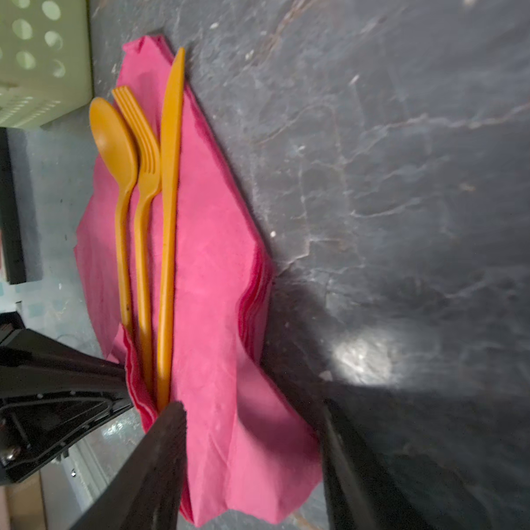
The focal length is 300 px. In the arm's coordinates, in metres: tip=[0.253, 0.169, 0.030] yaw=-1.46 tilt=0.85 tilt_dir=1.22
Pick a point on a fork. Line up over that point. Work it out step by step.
Fork: pixel (149, 183)
Spot straight below the gripper: (268, 409)
Offset right in the image ≈ -0.084 m
Offset up in the image ≈ 0.077 m
Image right, in the arm's axes = (cos(yaw), sin(yaw)) = (cos(-1.46), sin(-1.46)) = (0.111, -0.994)
Image up, in the arm's axes = (-sin(yaw), cos(yaw)) = (0.994, 0.111)
Move = offset right × image right + offset up × image up = -0.084 × (0.111, -0.994) + 0.077 × (0.994, 0.111) = (0.067, 0.092) m
Target = tip + move = (0.253, 0.169) + (0.067, 0.092) = (0.320, 0.261) m
Length of the move = √(0.067² + 0.092²) = 0.114 m
Already lined up (within 0.02 m)? 0.114 ≥ 0.02, so no
